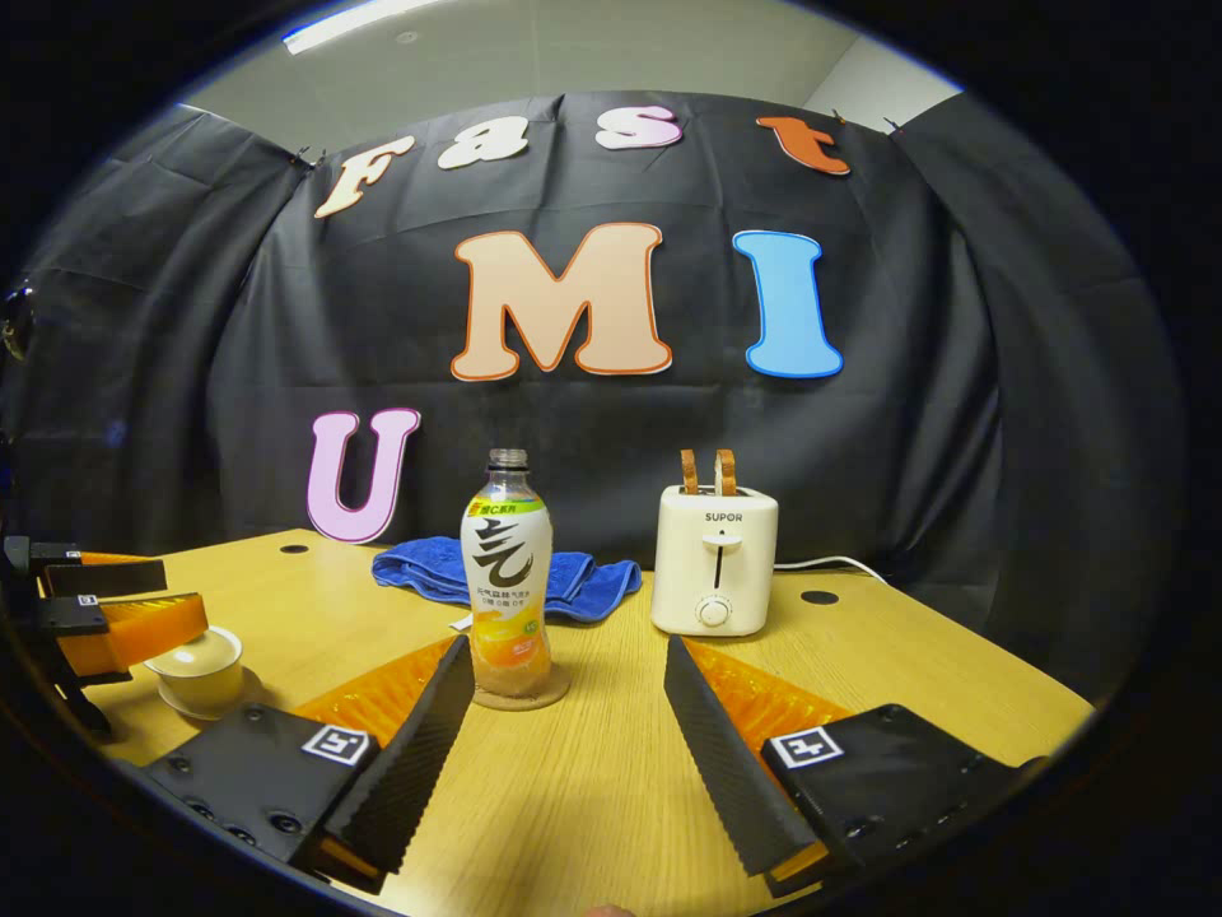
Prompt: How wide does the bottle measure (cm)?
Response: 5.6 cm

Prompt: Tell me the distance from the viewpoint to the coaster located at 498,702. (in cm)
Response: 27.3 cm

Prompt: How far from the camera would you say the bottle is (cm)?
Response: 25.8 cm

